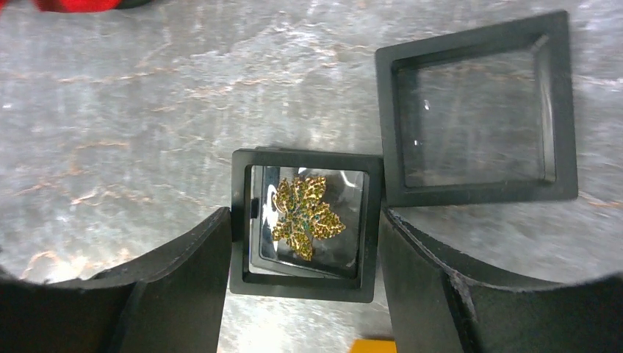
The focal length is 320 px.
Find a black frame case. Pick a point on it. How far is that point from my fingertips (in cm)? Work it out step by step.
Where the fingertips would meet: pixel (306, 213), depth ~ 15.0 cm
Black frame case: pixel (537, 33), depth ~ 12.9 cm
Forward = object depth - fingertip depth = 12.9 - 15.0 = -2.1 cm
Right of the fingertips ~ 9.5 cm
Down from the fingertips ~ -7.6 cm
Distance = sqrt(forward**2 + right**2 + down**2) = sqrt((-2.1)**2 + 9.5**2 + (-7.6)**2) = 12.3 cm
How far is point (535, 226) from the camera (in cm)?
13.6
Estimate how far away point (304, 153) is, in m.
0.141
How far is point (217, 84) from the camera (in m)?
0.196
